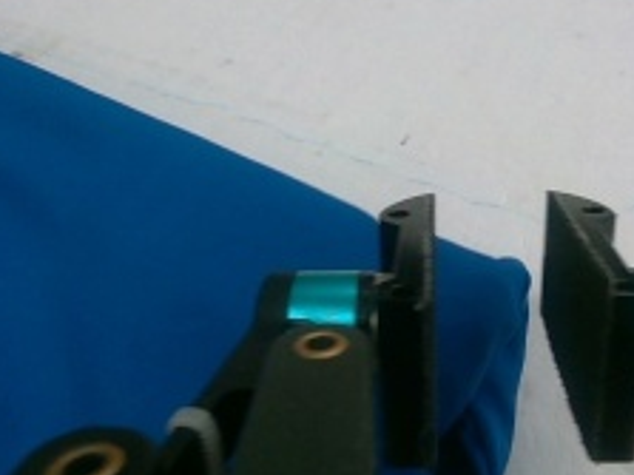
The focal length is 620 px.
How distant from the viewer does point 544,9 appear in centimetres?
21.3

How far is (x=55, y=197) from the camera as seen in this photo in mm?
189

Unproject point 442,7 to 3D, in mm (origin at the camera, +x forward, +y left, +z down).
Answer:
(224, -46, -85)

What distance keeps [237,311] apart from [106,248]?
0.047 meters

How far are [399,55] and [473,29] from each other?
0.029 meters

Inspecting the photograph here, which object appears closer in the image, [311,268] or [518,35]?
[311,268]

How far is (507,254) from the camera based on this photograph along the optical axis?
15.4cm

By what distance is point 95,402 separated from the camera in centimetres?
14.1

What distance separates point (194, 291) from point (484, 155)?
0.290 feet

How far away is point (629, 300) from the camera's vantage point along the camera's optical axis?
0.073 metres

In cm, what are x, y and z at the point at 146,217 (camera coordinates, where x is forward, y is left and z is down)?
(17.7, 4.5, -0.5)

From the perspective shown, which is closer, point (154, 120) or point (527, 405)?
point (527, 405)

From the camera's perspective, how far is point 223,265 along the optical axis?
16.1 centimetres

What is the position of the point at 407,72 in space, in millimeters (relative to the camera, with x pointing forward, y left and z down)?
(205, -31, -55)

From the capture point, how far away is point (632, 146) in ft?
0.547

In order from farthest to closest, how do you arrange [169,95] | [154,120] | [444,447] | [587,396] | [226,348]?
[169,95] > [154,120] > [226,348] > [444,447] > [587,396]

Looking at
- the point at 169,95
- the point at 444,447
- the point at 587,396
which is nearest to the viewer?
the point at 587,396

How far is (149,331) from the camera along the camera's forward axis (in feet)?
0.498

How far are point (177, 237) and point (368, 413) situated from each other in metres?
0.119

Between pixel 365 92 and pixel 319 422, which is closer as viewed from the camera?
pixel 319 422

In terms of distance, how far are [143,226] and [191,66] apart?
76mm

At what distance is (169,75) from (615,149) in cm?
15.1

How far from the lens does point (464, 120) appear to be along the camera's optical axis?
0.186 m
